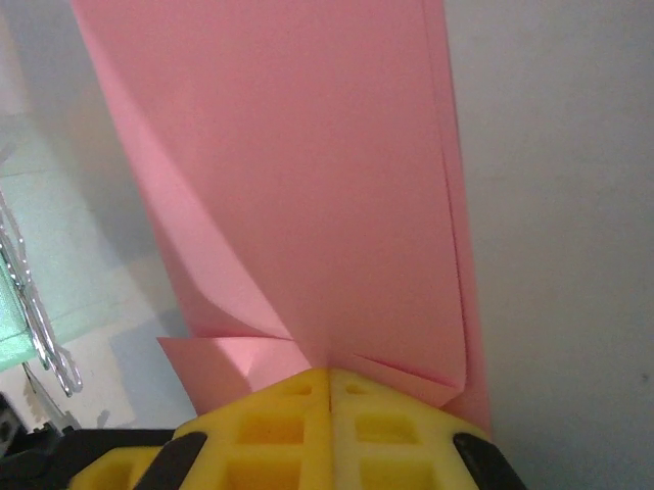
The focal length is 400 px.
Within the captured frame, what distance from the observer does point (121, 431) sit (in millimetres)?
119

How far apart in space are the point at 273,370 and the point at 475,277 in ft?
0.224

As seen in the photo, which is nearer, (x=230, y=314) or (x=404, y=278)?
(x=404, y=278)

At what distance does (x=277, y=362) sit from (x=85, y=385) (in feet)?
1.084

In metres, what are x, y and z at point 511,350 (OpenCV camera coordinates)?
(0.028, 0.016, 0.061)

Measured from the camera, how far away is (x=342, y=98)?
0.216 ft

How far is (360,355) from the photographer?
3.33 inches

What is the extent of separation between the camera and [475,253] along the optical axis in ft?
0.194

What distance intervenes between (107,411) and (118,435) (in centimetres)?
25.9

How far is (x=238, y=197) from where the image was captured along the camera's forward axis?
0.094 m

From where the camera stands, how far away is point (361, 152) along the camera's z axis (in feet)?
0.220

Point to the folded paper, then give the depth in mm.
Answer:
(307, 184), 78 mm

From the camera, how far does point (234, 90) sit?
0.083 meters

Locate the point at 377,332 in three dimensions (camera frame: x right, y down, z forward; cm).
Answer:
(1.0, 1.7, 7.8)

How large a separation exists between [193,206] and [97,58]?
0.182ft

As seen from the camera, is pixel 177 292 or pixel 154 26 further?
pixel 177 292

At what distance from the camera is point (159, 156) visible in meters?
0.111

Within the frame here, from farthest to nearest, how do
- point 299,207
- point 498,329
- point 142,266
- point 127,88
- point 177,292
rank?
point 142,266 > point 177,292 > point 127,88 > point 299,207 > point 498,329
